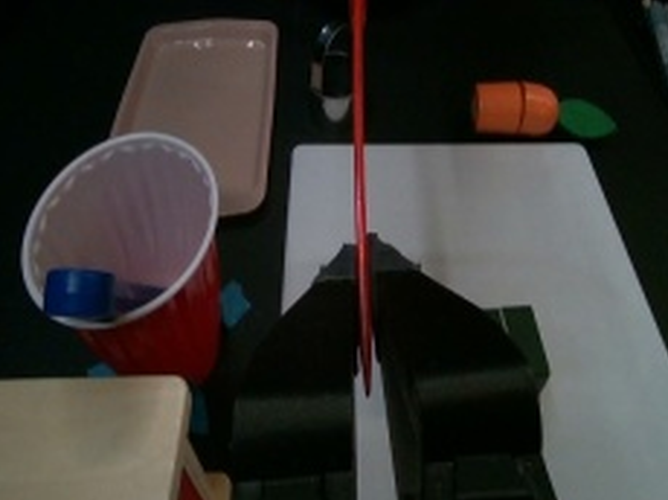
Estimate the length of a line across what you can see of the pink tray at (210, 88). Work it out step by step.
True size ~ 16.5 cm
Opposite edges: (119, 107), (272, 121)
Apparent size = sqrt((272 - 119)**2 + (121 - 107)**2) = 154 px
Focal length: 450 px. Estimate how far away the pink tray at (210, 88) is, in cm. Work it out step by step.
Depth = focal length * true size / apparent size = 450 * 16.5 / 154 = 48.2 cm
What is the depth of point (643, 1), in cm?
59.1
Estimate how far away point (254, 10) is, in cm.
59.4
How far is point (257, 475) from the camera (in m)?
0.072
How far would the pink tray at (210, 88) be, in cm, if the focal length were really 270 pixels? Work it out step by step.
Depth = focal length * true size / apparent size = 270 * 16.5 / 154 = 28.9 cm
